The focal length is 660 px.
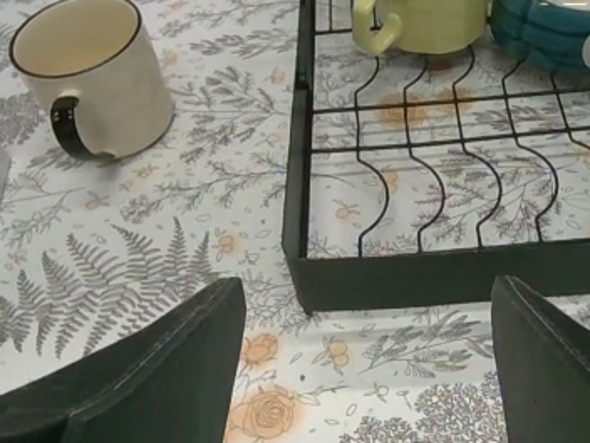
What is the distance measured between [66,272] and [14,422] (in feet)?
1.28

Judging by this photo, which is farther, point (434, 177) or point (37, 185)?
point (37, 185)

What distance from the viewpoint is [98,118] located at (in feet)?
1.50

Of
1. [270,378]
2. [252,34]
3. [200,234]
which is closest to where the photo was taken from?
[270,378]

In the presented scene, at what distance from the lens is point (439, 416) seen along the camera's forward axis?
1.135 feet

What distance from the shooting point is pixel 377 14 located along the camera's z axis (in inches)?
18.60

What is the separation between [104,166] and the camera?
500 mm

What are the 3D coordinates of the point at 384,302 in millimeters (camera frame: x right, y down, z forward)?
(50, 45, 366)

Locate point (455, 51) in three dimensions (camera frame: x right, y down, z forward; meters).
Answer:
(0.119, -0.126, 0.476)

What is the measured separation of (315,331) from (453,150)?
0.16 m

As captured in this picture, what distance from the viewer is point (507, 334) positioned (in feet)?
0.42

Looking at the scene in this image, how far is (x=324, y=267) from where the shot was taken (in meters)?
0.34

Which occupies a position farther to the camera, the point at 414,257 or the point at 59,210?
the point at 59,210

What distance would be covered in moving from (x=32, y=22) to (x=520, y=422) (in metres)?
0.46

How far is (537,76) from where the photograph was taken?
46.6 centimetres

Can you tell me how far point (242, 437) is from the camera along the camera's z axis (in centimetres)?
35.9

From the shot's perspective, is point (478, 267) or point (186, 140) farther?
point (186, 140)

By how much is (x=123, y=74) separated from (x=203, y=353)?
364 millimetres

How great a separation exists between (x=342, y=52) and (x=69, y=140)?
218 mm

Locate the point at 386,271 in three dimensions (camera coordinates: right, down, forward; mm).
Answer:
(47, 25, 335)

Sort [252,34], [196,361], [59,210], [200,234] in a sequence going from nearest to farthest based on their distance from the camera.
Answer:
[196,361] → [200,234] → [59,210] → [252,34]

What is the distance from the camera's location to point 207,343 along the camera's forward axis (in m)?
0.12

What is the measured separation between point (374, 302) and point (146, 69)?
0.23 meters
